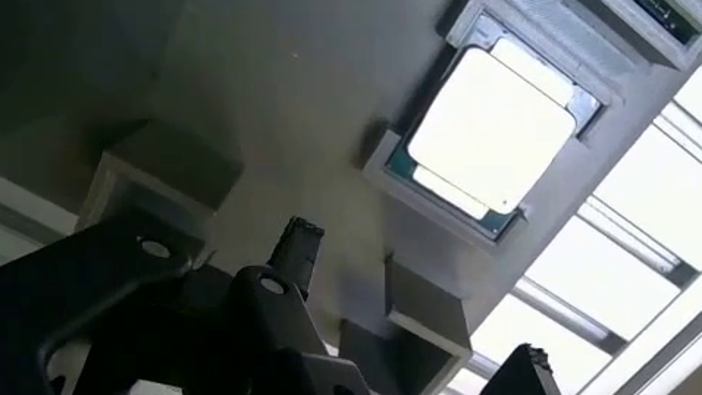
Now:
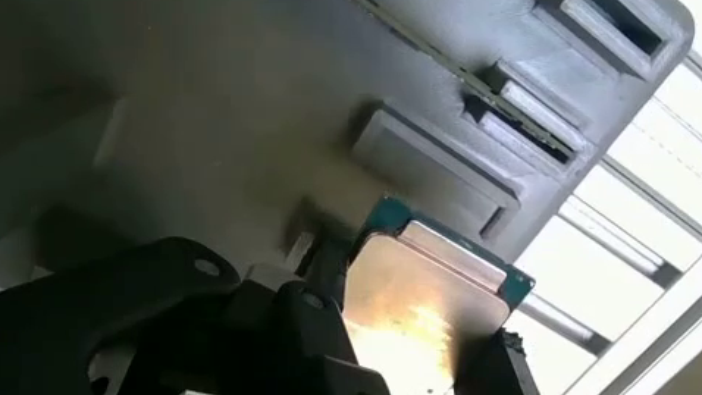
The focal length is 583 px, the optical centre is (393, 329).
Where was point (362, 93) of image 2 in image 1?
out of view
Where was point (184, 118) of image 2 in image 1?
[263, 1]
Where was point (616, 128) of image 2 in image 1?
out of view
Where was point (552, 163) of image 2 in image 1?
[672, 44]
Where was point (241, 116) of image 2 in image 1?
[325, 0]
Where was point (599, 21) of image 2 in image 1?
out of view
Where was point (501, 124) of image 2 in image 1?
out of view
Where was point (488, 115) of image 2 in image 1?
out of view
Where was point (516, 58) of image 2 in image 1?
out of view
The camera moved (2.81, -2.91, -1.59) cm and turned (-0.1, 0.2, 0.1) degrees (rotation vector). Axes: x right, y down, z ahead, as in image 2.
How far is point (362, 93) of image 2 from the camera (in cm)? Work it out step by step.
In image 1: out of view, so can't triangulate
Depth by eye ≈ 18.4 cm
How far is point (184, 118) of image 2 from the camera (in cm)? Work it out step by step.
In image 1: (263, 1)
Lens distortion: small
With the camera's turn undone = (263, 1) rotated by (0.1, -0.2, -0.1) degrees = (260, 0)
Disparity in y = 0 - 118 = -118 px
Pixels from centre = 0 - 329 = -329 px
Depth = (focal length × move down - pixels from centre × move ahead) / disparity = (583 × (-2.91) - (-329) × (-1.59)) / (-118) = (-1696.53 - 523.11) / (-118) = -2219.64 / (-118) = 18.8 cm
